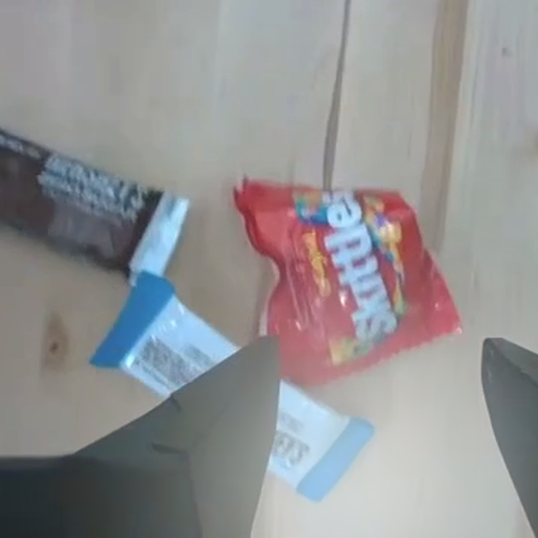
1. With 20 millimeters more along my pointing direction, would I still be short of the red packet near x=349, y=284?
Yes
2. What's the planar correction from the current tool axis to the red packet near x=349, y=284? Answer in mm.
Along its own axes, the gripper should go toward the red packet near x=349, y=284 by 7 millimeters left and 1 millimeter up.
